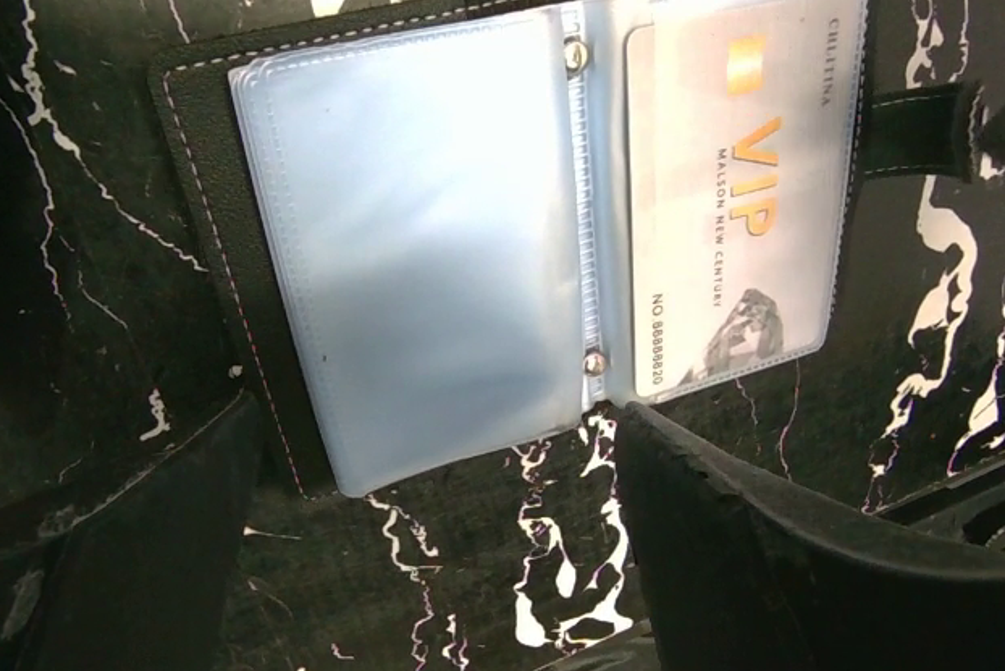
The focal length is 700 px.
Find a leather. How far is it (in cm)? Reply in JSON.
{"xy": [186, 76], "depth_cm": 12.4}
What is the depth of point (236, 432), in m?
0.137
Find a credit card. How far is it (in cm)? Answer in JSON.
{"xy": [744, 68], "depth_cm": 14.5}
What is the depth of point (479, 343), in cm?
15.5
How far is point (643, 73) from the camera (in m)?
0.139
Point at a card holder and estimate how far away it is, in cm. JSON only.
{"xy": [438, 154], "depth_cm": 13.4}
